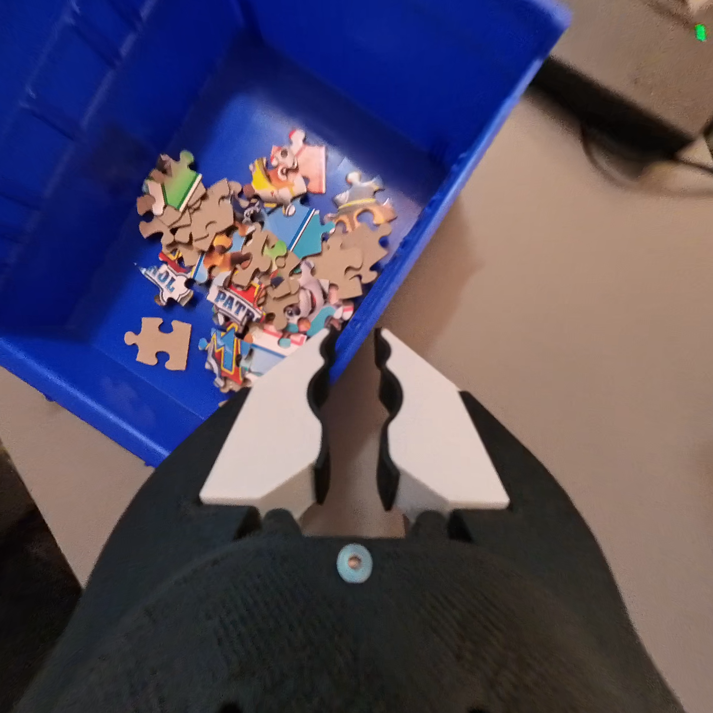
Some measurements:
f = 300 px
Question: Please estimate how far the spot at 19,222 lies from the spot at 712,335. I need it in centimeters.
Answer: My estimate is 45.1 centimetres.

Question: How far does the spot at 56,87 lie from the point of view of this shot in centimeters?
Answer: Maybe 15.0 centimetres.

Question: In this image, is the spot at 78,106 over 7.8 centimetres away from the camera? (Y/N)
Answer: Y

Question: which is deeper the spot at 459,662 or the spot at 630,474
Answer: The spot at 630,474 is farther.

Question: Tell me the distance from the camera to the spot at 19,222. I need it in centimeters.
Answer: Depth: 16.8 centimetres.

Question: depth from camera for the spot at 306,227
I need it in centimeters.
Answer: 21.5 centimetres.

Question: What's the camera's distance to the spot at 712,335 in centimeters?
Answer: I'd estimate 21.5 centimetres.

